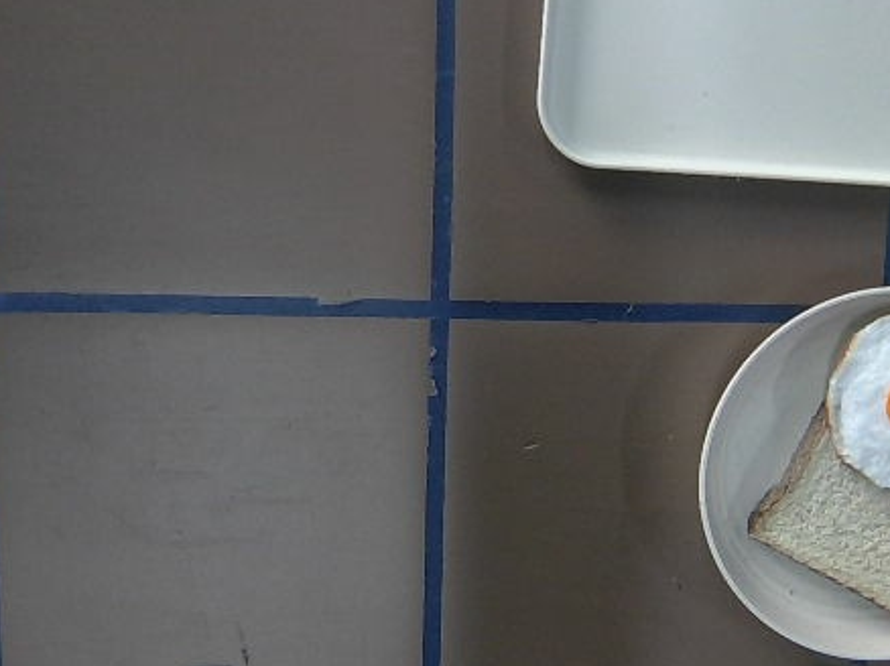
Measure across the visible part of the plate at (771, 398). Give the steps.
True size ≈ 19.7 cm
Edge pixels: (886, 289), (886, 658)
Apparent size = 658 - 289 = 369 px
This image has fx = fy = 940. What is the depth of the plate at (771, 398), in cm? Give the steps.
Depth = focal length · true size / apparent size = 940 · 19.7 / 369 = 50.2 cm
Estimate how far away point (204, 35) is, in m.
0.474
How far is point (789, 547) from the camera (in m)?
0.498
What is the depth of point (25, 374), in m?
0.494
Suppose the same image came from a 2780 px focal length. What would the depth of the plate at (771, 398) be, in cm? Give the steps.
Depth = focal length · true size / apparent size = 2780 · 19.7 / 369 = 148.4 cm
